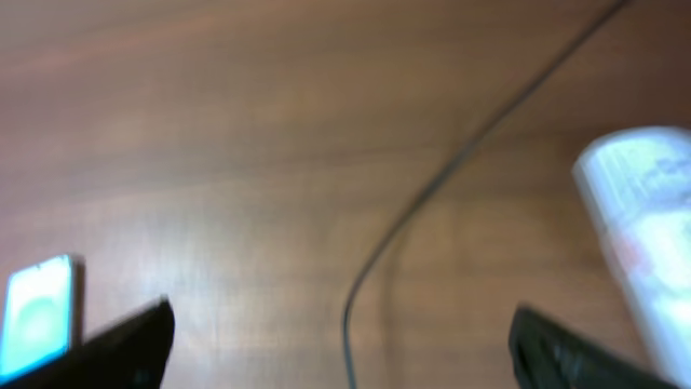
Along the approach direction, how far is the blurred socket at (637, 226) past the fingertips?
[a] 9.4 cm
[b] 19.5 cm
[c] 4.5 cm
a
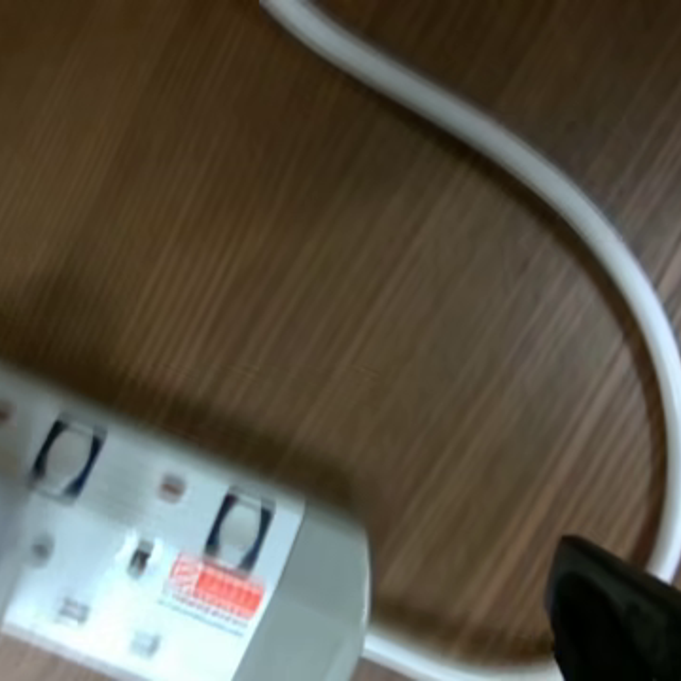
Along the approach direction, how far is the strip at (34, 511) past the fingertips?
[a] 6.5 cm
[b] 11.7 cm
a
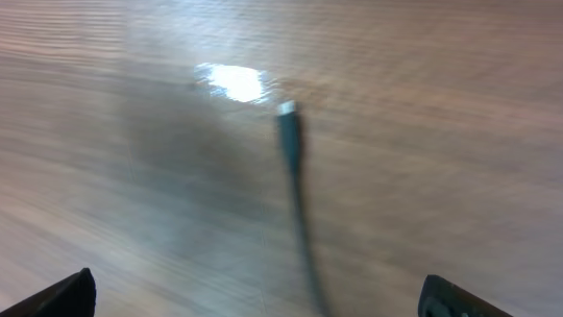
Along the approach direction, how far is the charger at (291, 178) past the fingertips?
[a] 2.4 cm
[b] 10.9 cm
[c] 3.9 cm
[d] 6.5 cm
b
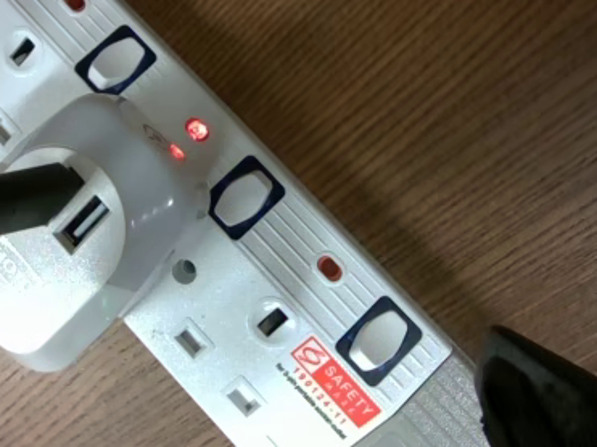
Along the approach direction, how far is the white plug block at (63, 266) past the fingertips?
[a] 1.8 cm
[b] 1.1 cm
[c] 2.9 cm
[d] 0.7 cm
c
